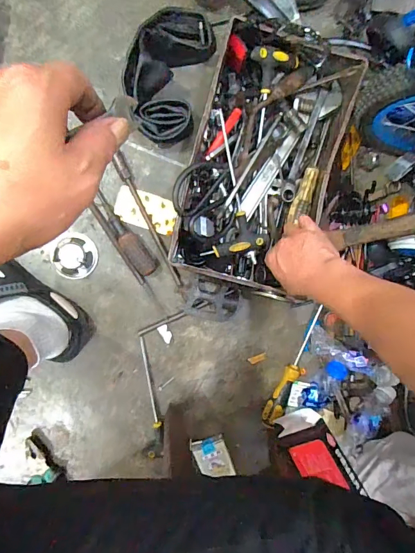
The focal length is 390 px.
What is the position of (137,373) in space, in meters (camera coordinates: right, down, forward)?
(-0.119, 0.165, 0.665)

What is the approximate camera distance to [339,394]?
0.666m

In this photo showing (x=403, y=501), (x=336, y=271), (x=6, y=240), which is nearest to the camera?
(x=6, y=240)

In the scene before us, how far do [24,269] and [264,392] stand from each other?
1.501ft

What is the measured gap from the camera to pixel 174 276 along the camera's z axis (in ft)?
2.163

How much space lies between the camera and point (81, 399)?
0.663 metres

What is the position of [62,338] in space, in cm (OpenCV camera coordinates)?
(-22.1, 9.4, 59.2)

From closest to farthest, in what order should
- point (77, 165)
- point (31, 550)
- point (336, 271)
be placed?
point (77, 165)
point (31, 550)
point (336, 271)

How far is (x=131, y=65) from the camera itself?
1.904 ft

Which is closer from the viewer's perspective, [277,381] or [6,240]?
[6,240]

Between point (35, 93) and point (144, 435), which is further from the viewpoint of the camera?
point (144, 435)

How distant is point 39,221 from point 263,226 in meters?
0.484

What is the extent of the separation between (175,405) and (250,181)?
1.302ft

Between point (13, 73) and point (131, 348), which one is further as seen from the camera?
point (131, 348)

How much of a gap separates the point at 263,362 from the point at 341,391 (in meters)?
0.148

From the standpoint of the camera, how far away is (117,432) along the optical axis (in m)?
0.675

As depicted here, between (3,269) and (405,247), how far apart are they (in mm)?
625

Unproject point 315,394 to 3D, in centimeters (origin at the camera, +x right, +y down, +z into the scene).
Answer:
(17.4, 19.0, 62.4)

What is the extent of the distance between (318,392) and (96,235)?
1.459ft

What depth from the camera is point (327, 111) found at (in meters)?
0.615

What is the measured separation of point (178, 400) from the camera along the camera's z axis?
67.4 cm

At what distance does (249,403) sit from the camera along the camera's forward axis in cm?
68.8

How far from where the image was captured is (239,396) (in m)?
0.686
